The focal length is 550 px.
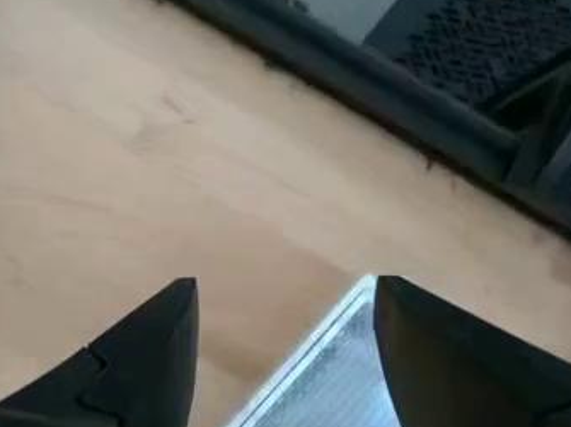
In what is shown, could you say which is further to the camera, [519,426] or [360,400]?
[360,400]

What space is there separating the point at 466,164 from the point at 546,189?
0.03 m

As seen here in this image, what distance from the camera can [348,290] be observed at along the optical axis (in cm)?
23.6

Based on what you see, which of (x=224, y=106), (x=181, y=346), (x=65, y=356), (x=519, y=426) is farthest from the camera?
(x=224, y=106)

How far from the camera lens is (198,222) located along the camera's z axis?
0.23 metres

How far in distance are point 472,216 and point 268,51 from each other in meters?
0.11

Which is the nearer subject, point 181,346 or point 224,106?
point 181,346

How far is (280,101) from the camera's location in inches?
9.49

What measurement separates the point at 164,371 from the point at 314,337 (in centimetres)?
14.8

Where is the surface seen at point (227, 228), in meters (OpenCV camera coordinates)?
(-0.025, 0.006, 0.232)

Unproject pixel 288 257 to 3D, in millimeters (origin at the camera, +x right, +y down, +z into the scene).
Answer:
(1, 19, 234)

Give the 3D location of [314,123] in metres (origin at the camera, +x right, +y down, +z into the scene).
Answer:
(0.012, -0.039, 0.242)

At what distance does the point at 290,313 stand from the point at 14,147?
0.444 feet

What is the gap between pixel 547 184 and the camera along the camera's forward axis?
0.747 feet

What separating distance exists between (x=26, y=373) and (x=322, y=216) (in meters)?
0.14

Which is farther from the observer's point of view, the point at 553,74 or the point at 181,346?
the point at 553,74

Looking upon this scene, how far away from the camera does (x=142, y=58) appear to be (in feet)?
0.77

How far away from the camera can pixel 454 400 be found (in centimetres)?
7.7

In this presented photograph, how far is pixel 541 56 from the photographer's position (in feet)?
1.91

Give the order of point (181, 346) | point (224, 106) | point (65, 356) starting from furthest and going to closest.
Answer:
point (224, 106) > point (65, 356) > point (181, 346)

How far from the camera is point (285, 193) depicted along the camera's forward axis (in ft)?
0.78

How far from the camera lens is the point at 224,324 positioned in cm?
22.7

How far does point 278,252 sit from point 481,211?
91mm
